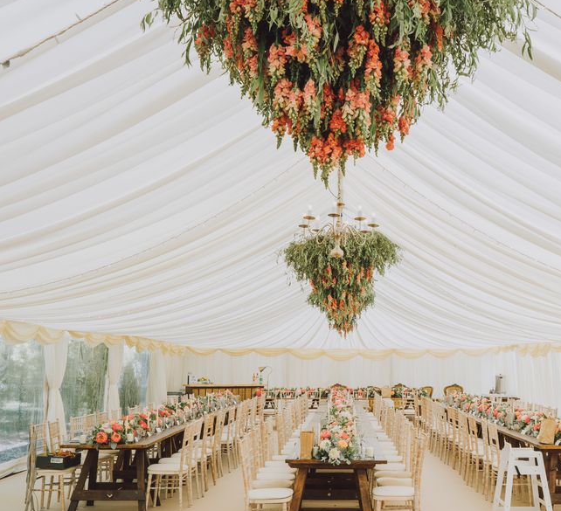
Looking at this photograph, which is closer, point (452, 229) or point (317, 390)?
point (452, 229)

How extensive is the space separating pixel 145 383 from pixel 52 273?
41.1 ft

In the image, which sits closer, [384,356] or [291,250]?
[291,250]

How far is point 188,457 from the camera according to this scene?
803 cm

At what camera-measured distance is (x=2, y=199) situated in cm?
418

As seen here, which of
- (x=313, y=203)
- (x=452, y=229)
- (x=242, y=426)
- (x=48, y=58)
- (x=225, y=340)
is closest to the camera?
(x=48, y=58)

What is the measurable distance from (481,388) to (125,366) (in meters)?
12.8

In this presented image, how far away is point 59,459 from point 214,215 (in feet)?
12.3

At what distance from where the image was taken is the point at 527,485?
827cm

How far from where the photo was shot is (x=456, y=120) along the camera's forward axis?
4.89 metres

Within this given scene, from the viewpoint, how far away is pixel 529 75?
3.83 m

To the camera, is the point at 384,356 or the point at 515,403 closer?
the point at 515,403

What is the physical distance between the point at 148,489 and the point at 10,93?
226 inches

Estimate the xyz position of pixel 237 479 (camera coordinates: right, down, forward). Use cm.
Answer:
(-71, 368, 1014)

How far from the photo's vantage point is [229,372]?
2245 cm

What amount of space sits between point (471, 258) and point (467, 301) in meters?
2.98

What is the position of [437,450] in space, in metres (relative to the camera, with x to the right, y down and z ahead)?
(3.36, 4.18, 13.27)

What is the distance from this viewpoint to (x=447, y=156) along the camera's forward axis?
5.49 m

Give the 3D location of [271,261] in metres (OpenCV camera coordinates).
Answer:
(-0.15, 0.10, 10.16)

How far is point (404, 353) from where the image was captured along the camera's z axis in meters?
21.9

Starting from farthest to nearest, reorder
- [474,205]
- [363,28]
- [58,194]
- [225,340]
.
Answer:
1. [225,340]
2. [474,205]
3. [58,194]
4. [363,28]

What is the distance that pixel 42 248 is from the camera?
5451mm

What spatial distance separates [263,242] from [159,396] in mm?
11257
